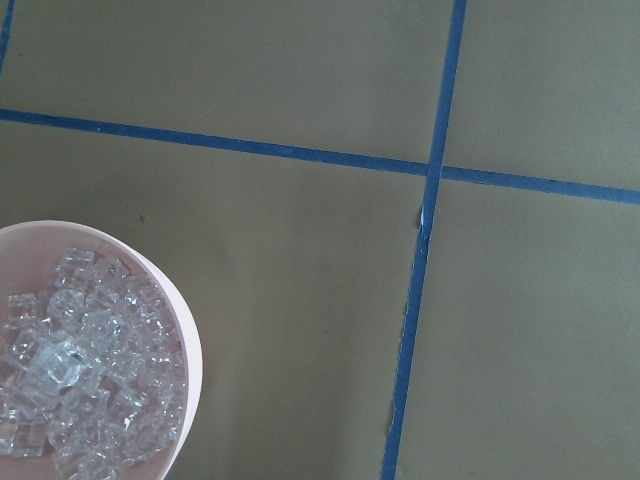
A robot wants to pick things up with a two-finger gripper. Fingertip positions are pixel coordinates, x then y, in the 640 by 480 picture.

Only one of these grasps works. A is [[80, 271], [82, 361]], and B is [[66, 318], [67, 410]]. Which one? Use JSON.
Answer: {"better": "B", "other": "finger_hits_object"}

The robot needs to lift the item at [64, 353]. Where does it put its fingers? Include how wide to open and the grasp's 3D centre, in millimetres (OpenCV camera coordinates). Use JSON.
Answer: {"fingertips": [[60, 324], [67, 402]], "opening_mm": 56, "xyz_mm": [-186, 90, 334]}

